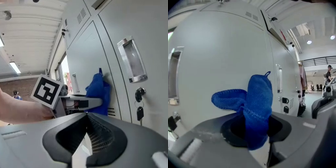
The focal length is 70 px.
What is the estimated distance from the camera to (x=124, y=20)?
117 mm

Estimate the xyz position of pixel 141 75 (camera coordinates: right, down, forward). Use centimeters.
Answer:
(12.0, -1.5, 12.0)

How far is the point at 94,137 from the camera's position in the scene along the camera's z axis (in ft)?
0.28

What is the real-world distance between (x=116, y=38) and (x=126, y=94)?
5.68 inches

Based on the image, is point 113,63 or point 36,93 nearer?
point 36,93

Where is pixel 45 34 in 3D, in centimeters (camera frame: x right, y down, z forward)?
(-117.1, -145.1, 164.5)

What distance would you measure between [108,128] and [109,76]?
0.498 feet

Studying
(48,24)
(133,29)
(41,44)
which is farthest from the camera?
(41,44)

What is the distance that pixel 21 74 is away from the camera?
3432 mm

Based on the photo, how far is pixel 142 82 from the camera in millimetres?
119

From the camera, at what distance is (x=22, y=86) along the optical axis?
3.67m

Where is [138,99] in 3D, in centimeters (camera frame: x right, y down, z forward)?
(10.3, 3.1, 11.0)

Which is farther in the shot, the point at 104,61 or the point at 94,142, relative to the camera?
the point at 104,61

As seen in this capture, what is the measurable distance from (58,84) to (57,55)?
9.431 feet

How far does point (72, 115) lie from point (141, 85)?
14.7cm

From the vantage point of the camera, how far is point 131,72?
13.8 cm

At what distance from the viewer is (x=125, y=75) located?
15.2 cm

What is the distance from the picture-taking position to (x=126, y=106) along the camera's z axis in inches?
6.28

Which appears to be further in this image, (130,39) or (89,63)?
(89,63)

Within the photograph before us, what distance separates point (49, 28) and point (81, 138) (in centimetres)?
233.2

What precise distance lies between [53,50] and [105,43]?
2724mm

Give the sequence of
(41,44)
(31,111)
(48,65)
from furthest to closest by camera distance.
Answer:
(48,65), (41,44), (31,111)

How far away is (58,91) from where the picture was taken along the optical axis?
0.517 feet
